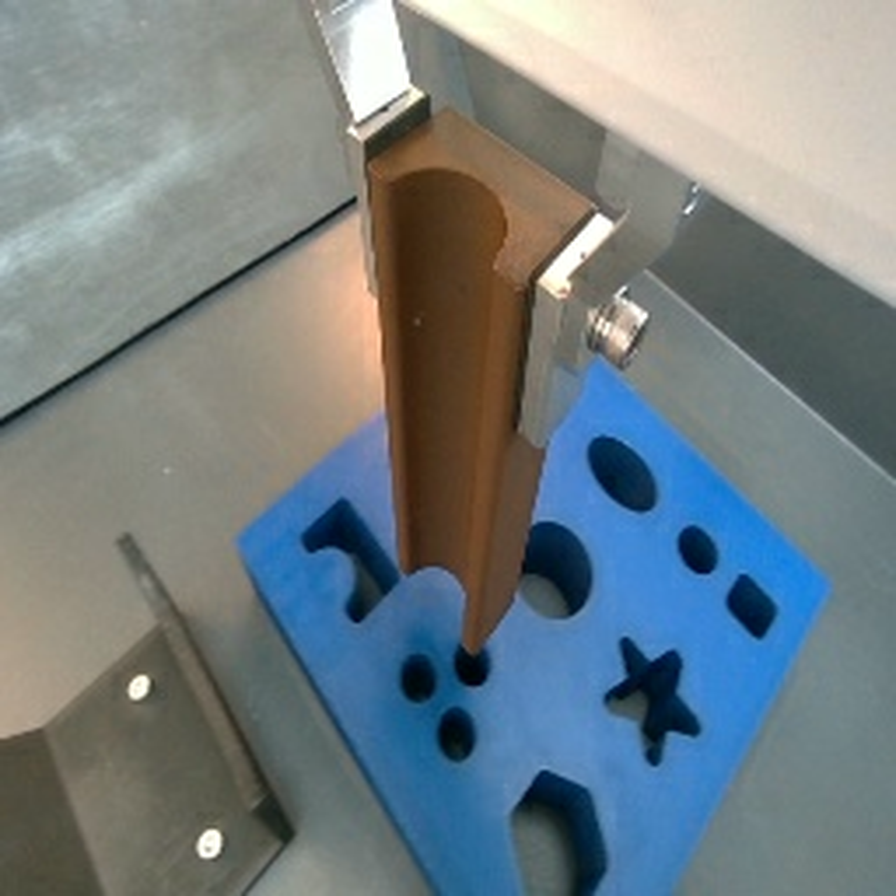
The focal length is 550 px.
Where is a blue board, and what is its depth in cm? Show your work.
Pixel: (663, 593)
Edge pixels: (373, 785), (719, 479)
Span in the image = √((719 - 373)² + (785 - 479)²) = 462 px
Real span ≈ 22.8 cm
Distance = focal length × real span / span in the image = 550 × 22.8 / 462 = 27.1 cm
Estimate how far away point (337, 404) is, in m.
0.393
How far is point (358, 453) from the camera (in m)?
0.314
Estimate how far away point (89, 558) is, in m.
0.333
